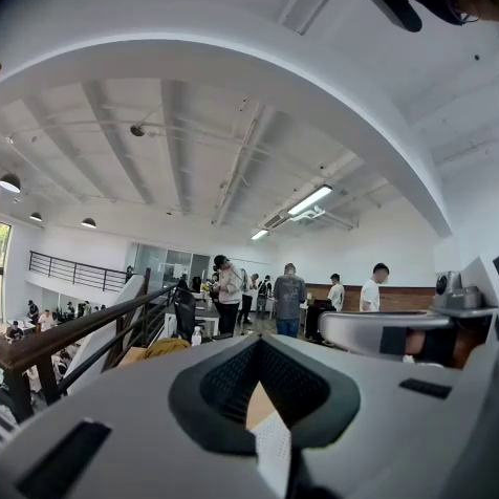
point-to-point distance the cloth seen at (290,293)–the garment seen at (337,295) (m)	1.73
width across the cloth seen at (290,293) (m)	0.52
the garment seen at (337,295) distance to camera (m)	3.39
